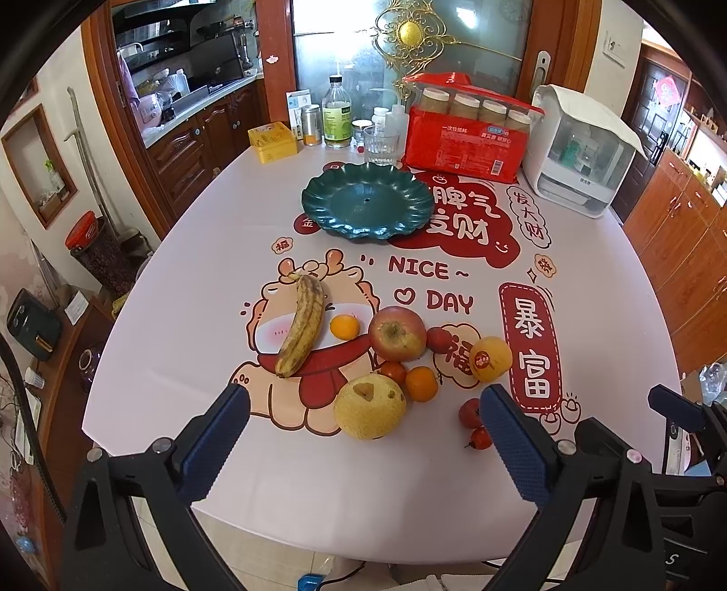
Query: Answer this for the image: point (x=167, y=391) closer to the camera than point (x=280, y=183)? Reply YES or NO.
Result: YES
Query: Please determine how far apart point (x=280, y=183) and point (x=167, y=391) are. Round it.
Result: 0.47m
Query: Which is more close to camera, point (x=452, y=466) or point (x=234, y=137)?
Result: point (x=452, y=466)
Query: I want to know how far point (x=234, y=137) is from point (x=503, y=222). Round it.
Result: 1.90m
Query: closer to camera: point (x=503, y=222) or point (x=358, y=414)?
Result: point (x=358, y=414)
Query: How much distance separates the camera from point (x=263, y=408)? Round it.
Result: 0.30m
